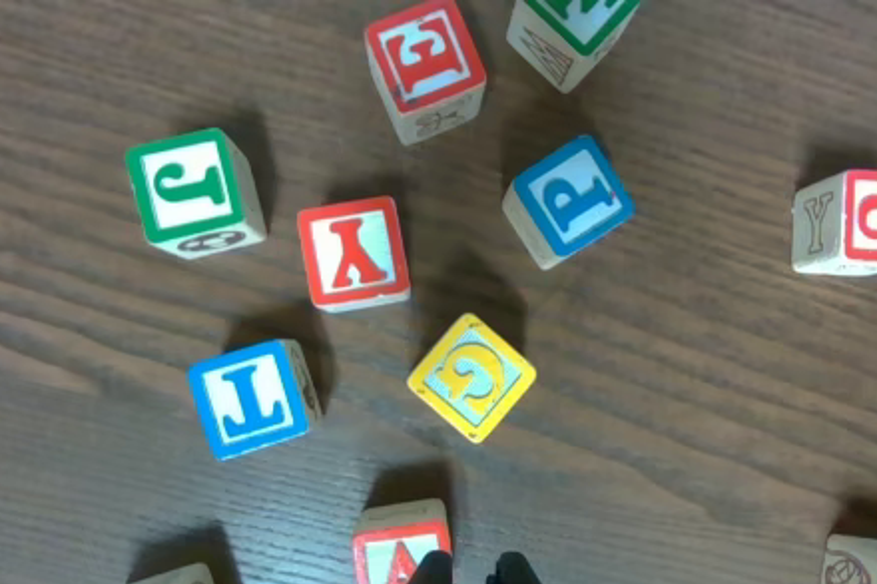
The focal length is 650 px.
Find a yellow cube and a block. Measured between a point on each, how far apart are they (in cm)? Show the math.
Yellow cube: pixel (471, 379), depth ≈ 20.0 cm
Block: pixel (569, 202), depth ≈ 20.2 cm
Offset in the image plane ≈ 6.3 cm
Depth offset = 20.2 − 20.0 = 0.2 cm
Distance = √(offset in the image plane² + depth offset²) = √(6.3² + 0.2²) = 6.3 cm
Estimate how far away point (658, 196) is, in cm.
23.5
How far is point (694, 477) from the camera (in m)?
0.237
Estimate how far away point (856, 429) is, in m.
0.242
